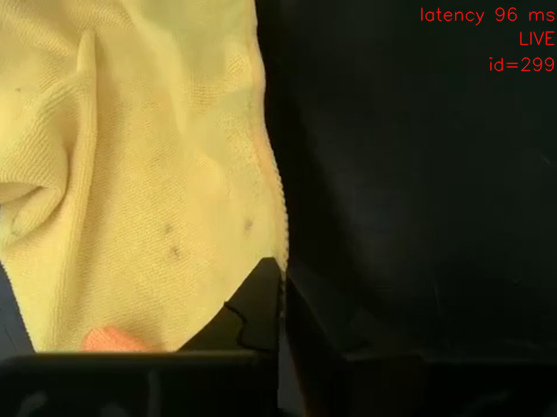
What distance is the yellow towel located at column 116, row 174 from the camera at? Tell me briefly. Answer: The yellow towel located at column 116, row 174 sits about 0.207 meters away.
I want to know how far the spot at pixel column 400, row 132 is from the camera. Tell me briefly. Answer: 0.172 meters from the camera.
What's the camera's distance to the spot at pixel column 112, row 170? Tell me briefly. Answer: Looks like 0.208 meters.
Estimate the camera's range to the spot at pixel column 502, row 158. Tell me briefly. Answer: Estimated at 0.157 meters.
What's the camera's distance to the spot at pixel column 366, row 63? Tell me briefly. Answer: Maybe 0.184 meters.
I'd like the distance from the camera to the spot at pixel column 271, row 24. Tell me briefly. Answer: About 0.205 meters.
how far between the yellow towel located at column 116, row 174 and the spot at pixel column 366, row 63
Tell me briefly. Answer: I'd say 0.144 meters.
